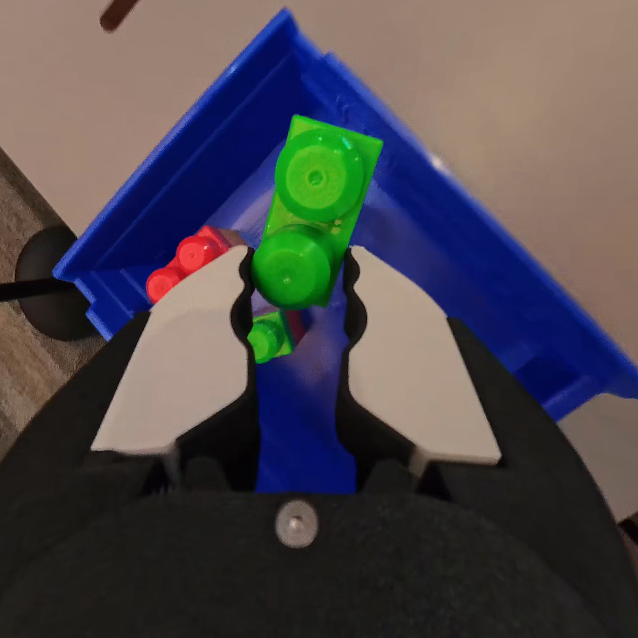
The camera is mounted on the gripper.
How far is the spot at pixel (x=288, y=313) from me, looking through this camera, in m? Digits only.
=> 0.273
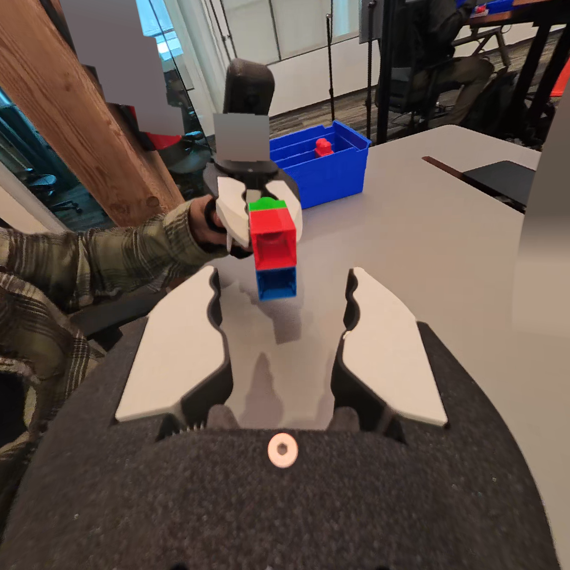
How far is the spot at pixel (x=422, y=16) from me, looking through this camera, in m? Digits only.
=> 1.553
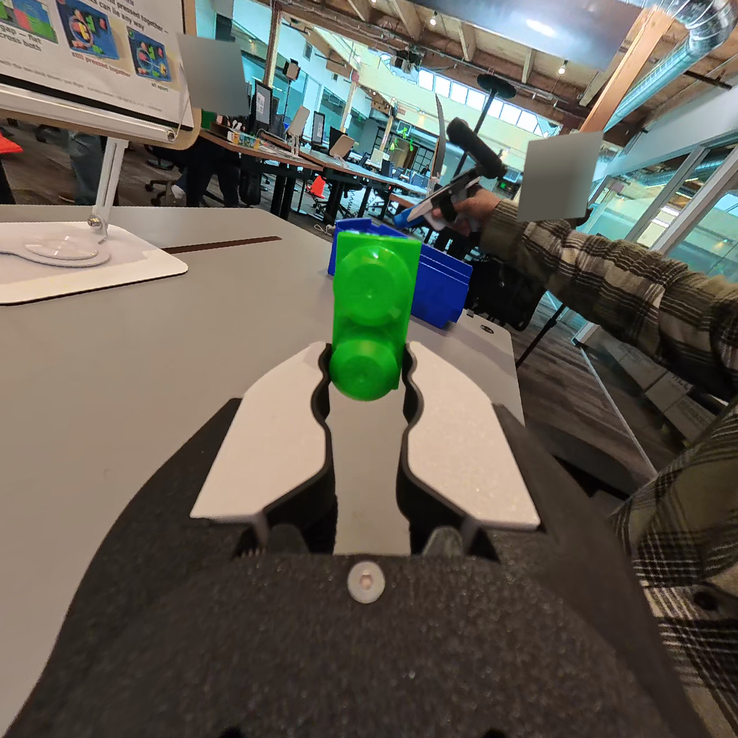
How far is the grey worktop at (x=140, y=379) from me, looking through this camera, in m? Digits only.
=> 0.267
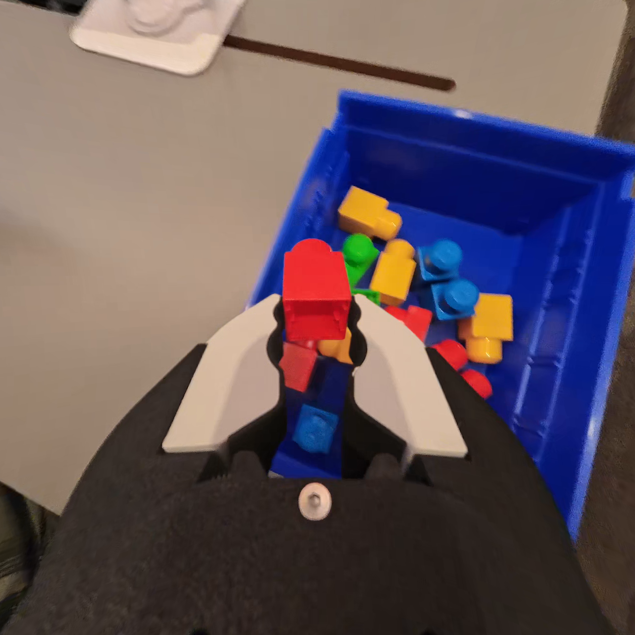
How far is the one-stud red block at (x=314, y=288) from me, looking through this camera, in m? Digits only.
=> 0.125
